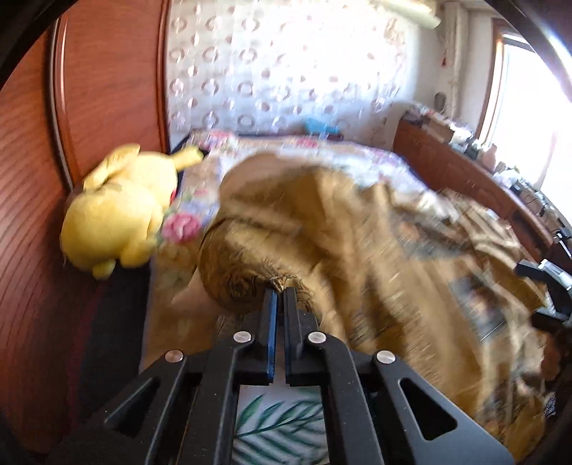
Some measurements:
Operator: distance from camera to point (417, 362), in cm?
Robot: 13.4
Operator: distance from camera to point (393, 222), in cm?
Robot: 24.9
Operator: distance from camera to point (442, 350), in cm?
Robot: 14.5
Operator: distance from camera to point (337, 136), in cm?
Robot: 175.3
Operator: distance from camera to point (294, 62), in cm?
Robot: 141.3
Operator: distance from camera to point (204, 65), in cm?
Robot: 132.4
